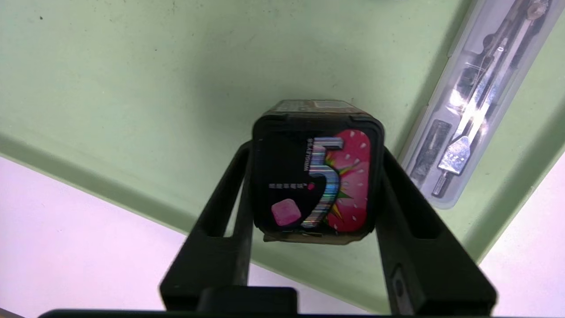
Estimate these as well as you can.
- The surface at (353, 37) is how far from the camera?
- 15.2 centimetres
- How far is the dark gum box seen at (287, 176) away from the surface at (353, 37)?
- 9.6 centimetres
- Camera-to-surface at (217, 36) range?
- 15.8 centimetres
